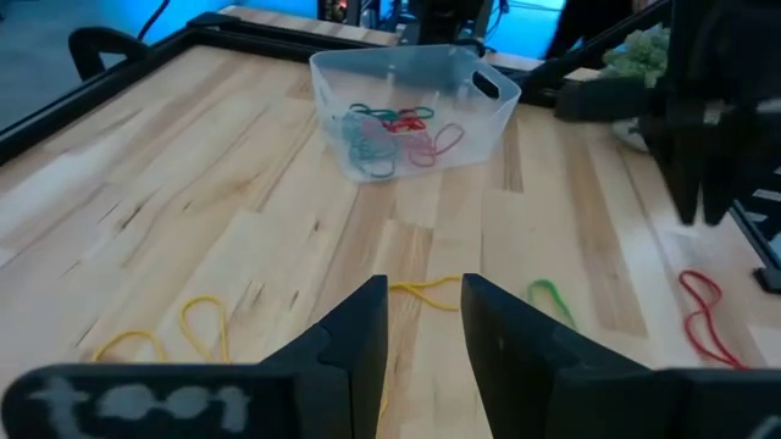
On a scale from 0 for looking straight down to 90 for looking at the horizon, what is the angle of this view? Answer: 47°.
